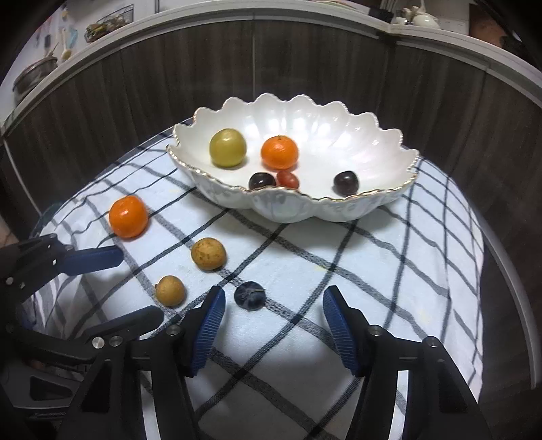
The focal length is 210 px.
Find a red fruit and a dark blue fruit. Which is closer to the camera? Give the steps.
Red fruit: pixel (288, 178), depth ≈ 20.8 cm
Dark blue fruit: pixel (250, 295), depth ≈ 13.5 cm
Depths: 13.5 < 20.8
Closer to the camera: dark blue fruit
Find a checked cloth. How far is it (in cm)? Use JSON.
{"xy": [390, 271], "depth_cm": 16.0}
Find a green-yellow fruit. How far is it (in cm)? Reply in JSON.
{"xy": [227, 147], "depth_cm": 22.3}
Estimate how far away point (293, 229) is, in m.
0.19
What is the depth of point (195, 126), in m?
0.23
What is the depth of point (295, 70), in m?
0.47
